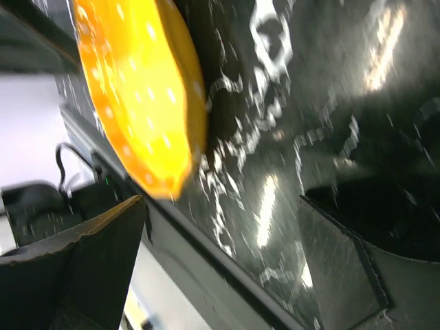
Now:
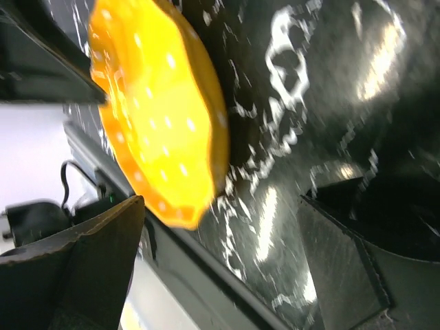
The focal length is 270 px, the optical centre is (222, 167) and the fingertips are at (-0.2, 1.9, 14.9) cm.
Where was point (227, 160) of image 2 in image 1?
[206, 130]
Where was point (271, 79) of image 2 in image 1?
[257, 50]
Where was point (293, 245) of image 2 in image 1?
[279, 220]
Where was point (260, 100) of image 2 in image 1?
[246, 70]
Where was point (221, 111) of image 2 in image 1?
[198, 82]
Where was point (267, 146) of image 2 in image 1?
[253, 118]
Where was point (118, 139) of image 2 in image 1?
[107, 114]
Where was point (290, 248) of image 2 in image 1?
[277, 223]
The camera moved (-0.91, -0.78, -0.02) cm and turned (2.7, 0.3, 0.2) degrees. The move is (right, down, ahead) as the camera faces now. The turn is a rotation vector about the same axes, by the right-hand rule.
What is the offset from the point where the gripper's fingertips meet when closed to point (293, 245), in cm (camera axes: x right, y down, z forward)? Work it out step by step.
Match in image 1: (279, 220)
Lens distortion: small
With the camera's turn undone = (279, 220) rotated by (-2.7, -0.3, -0.2) degrees = (278, 233)
Shift in x = 278 - 293 = -15 px
Pixels from centre = 278 - 222 = 56 px
Depth = (focal length * move right - pixels from centre * move ahead) / shift = (270 * (-0.91) - 56 * (-0.02)) / (-15) = (-245.7 - (-1.12)) / (-15) = -244.58 / (-15) = 16.3 cm
Right of the camera = (x - centre x) * depth / focal length = (293 - 222) * 16.3 / 270 = 4.3 cm
Down from the camera = (y - centre y) * depth / focal length = (245 - 167) * 16.3 / 270 = 4.7 cm
Offset = (right, down, depth) - fingertips = (4.3, 4.7, 16.3) - (-0.2, 1.9, 14.9) = (4.5, 2.8, 1.4) cm
Between the fingers? no
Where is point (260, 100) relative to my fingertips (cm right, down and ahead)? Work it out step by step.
Match in image 1: (246, 70)
Lens distortion: small
With the camera's turn undone = (246, 70) rotated by (-2.7, -0.3, -0.2) degrees = (244, 84)
Shift in x = 244 - 260 = -16 px
Pixels from centre = 244 - 222 = 22 px
Depth = (focal length * move right - pixels from centre * move ahead) / shift = (270 * (-0.91) - 22 * (-0.02)) / (-16) = (-245.7 - (-0.44)) / (-16) = -245.26 / (-16) = 15.3 cm
Right of the camera = (x - centre x) * depth / focal length = (260 - 222) * 15.3 / 270 = 2.2 cm
Down from the camera = (y - centre y) * depth / focal length = (100 - 167) * 15.3 / 270 = -3.8 cm
Offset = (right, down, depth) - fingertips = (2.2, -3.8, 15.3) - (-0.2, 1.9, 14.9) = (2.4, -5.7, 0.4) cm
Between the fingers? no
